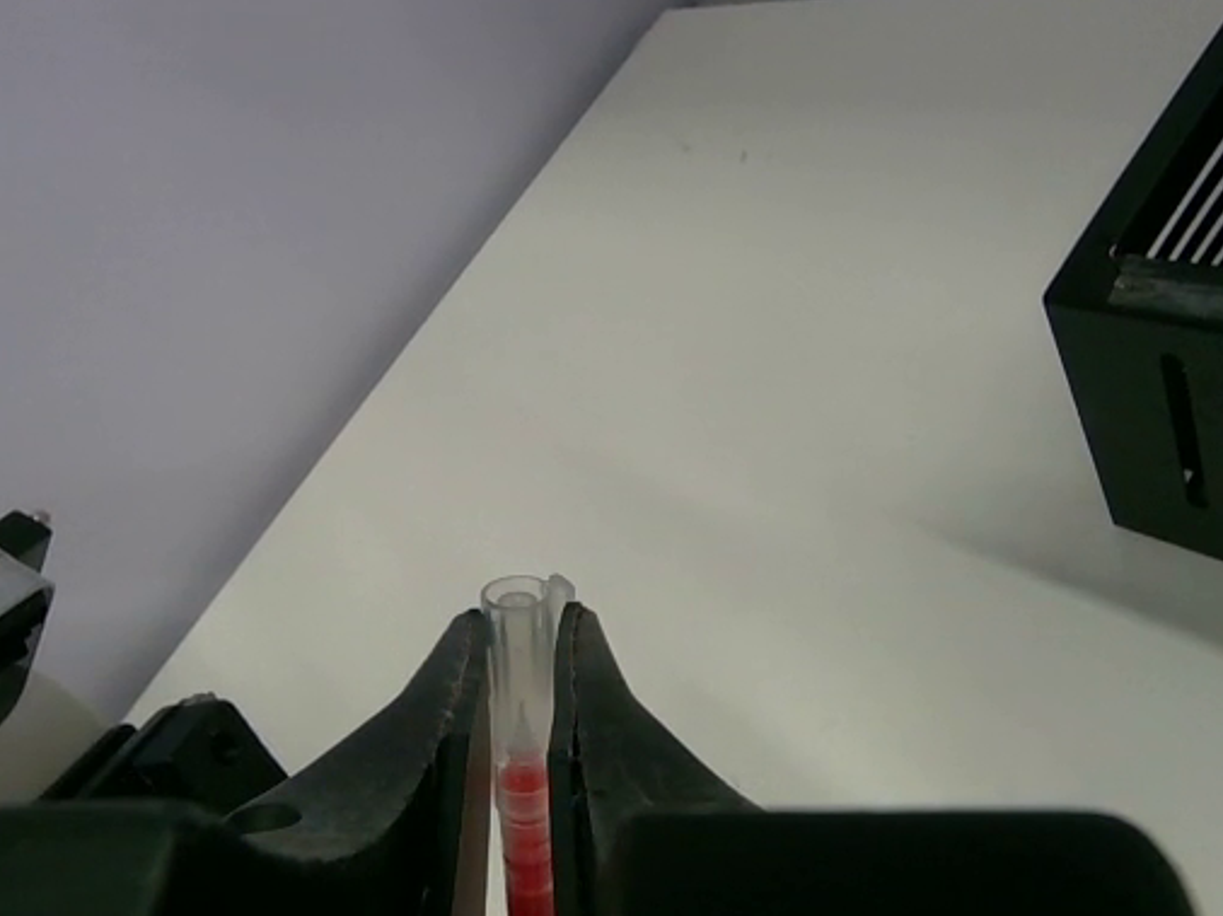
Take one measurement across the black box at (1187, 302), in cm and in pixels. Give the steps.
True size ~ 14.6 cm
Opposite edges: (1187, 78), (1187, 547)
Apparent size = 547 - 78 = 469 px
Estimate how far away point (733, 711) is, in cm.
38.8
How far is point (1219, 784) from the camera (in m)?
0.28
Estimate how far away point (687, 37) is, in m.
0.69
